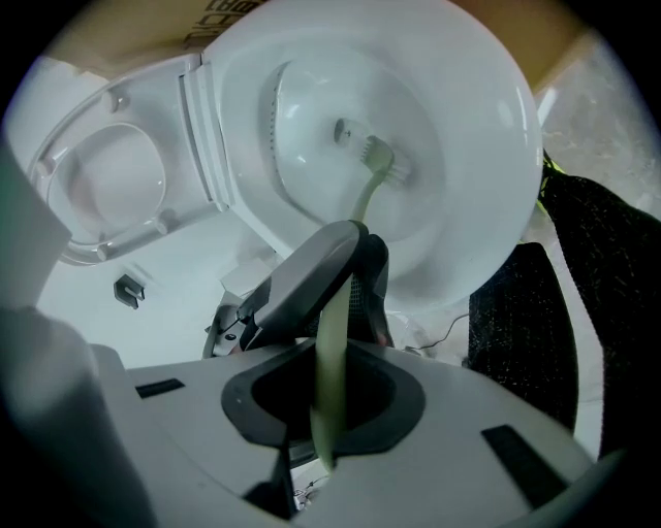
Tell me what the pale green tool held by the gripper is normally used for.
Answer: It is normally used for scrubbing the inside of a toilet bowl clean.
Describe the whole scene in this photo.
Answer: A wide-angle wrist or gripper camera looks down at a white toilet bowl while grey and black jaws hold a pale green brush inside it. The toilet's white seat or lid is off to the left, and part of a cardboard box shows at the top. Dark, speckled fabric-like shapes are at the right, over a pale floor.
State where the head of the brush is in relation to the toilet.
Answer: The brush head is inside the toilet bowl.
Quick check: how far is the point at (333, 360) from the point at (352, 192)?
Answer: 33.7 centimetres
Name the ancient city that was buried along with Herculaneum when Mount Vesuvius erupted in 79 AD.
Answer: Pompeii was buried along with Herculaneum in that eruption.
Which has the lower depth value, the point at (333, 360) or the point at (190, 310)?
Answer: the point at (333, 360)
